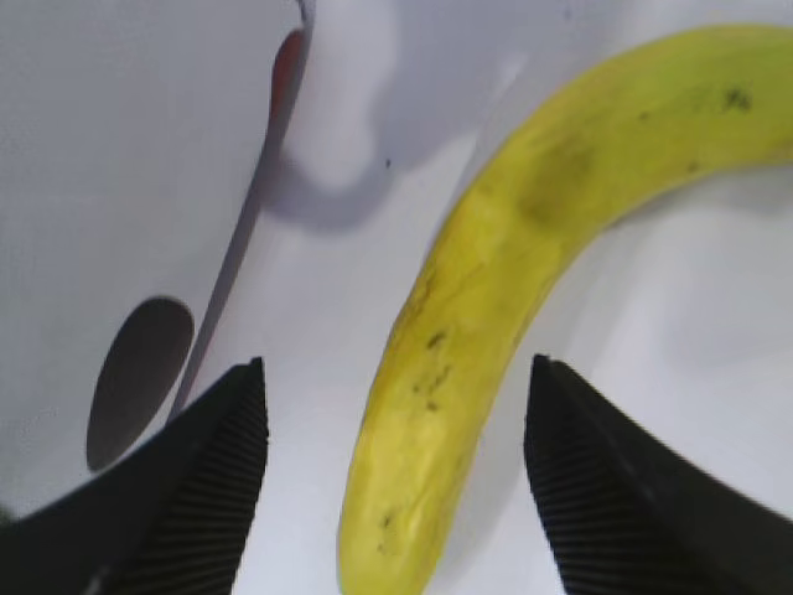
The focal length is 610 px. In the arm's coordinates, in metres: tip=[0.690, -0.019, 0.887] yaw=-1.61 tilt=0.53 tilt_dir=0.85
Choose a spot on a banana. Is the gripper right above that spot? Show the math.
Banana: pixel (496, 310)
Where the gripper would land: (439, 368)
Error right in the image ~ 0.012 m
Error up in the image ~ 0.014 m
Image right, in the arm's axes = (cos(yaw), sin(yaw)) = (cos(-1.61), sin(-1.61)) = (-0.039, -0.999)
Image up, in the arm's axes = (-sin(yaw), cos(yaw)) = (0.999, -0.039)
Move = error right * image right + error up * image up = 0.012 * (-0.039, -0.999) + 0.014 * (0.999, -0.039) = (0.014, -0.013) m
Goal = tip + move = (0.690, -0.019) + (0.014, -0.013) = (0.704, -0.032) m
Length of the move = sqrt(0.014**2 + (-0.013)**2) = 0.019 m
Lined up (within 0.02 m)? 0.019 < 0.02, so yes
